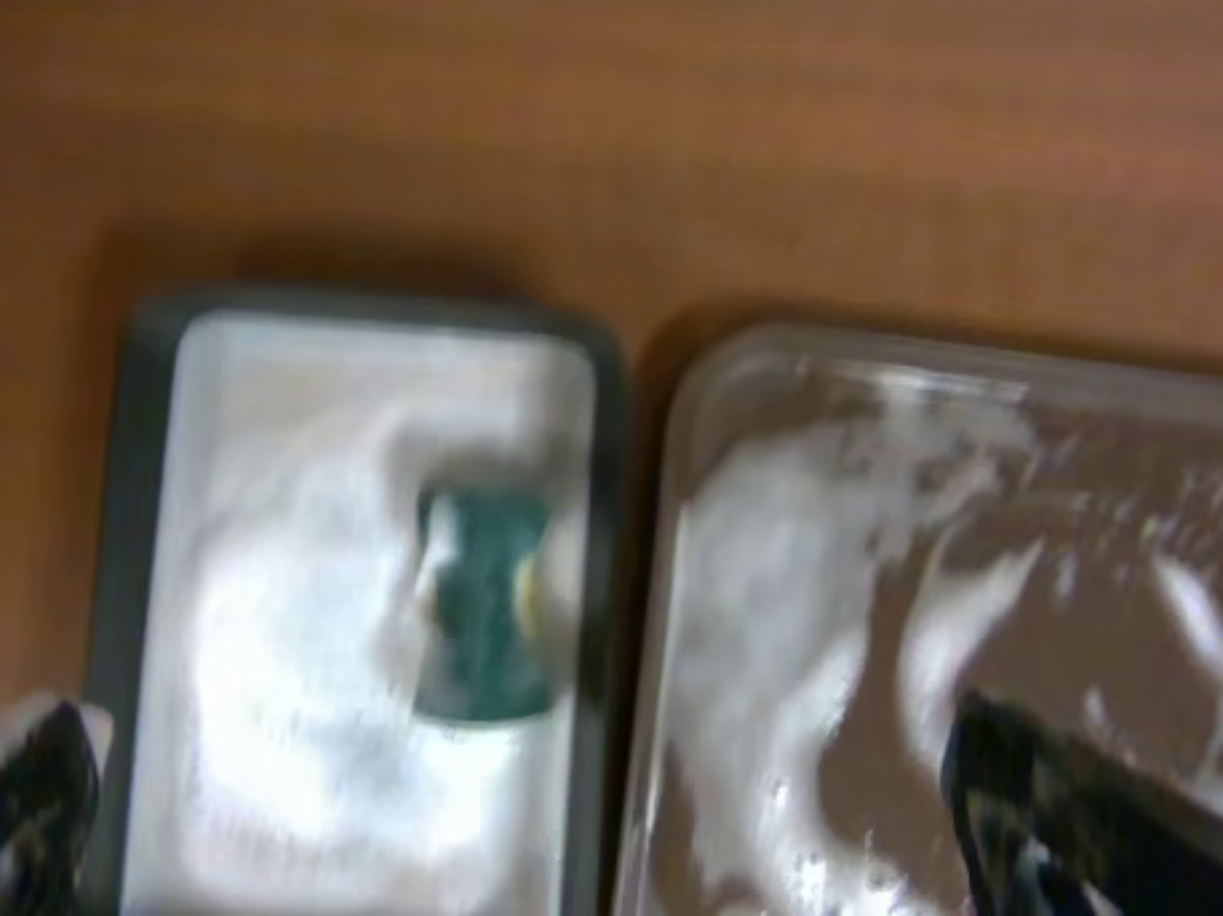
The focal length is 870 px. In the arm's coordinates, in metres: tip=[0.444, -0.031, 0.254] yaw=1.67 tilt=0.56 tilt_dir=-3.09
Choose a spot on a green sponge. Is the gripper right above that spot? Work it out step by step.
Green sponge: pixel (484, 604)
Spot straight below the gripper: (499, 592)
Error right in the image ≈ -0.005 m
Error up in the image ≈ -0.004 m
Image right, in the arm's axes = (cos(yaw), sin(yaw)) = (cos(1.67), sin(1.67)) = (-0.099, 0.995)
Image up, in the arm's axes = (-sin(yaw), cos(yaw)) = (-0.995, -0.099)
Move = error right × image right + error up × image up = -0.005 × (-0.099, 0.995) + (-0.004) × (-0.995, -0.099) = (0.004, -0.005) m
Target = tip + move = (0.444, -0.031) + (0.004, -0.005) = (0.448, -0.036) m
Distance to move = √(0.004² + (-0.005)²) = 0.006 m
Lined up (within 0.02 m)? 0.006 < 0.02, so yes
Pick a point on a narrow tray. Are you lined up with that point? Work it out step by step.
Narrow tray: pixel (129, 626)
Spot straight below the gripper: (499, 592)
Error right in the image ≈ -0.144 m
Error up in the image ≈ -0.017 m
Image right, in the arm's axes = (cos(yaw), sin(yaw)) = (cos(1.67), sin(1.67)) = (-0.099, 0.995)
Image up, in the arm's axes = (-sin(yaw), cos(yaw)) = (-0.995, -0.099)
Move = error right × image right + error up × image up = -0.144 × (-0.099, 0.995) + (-0.017) × (-0.995, -0.099) = (0.031, -0.142) m
Target = tip + move = (0.444, -0.031) + (0.031, -0.142) = (0.475, -0.173) m
Distance to move = √(0.031² + (-0.142)²) = 0.145 m
Lined up (within 0.02 m)? 0.145 ≥ 0.02, so no
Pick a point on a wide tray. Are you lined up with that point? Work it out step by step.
Wide tray: pixel (671, 626)
Spot straight below the gripper: (499, 592)
Error right in the image ≈ 0.070 m
Error up in the image ≈ -0.015 m
Image right, in the arm's axes = (cos(yaw), sin(yaw)) = (cos(1.67), sin(1.67)) = (-0.099, 0.995)
Image up, in the arm's axes = (-sin(yaw), cos(yaw)) = (-0.995, -0.099)
Move = error right × image right + error up × image up = 0.070 × (-0.099, 0.995) + (-0.015) × (-0.995, -0.099) = (0.008, 0.071) m
Target = tip + move = (0.444, -0.031) + (0.008, 0.071) = (0.452, 0.040) m
Distance to move = √(0.008² + 0.071²) = 0.071 m
Lined up (within 0.02 m)? 0.071 ≥ 0.02, so no
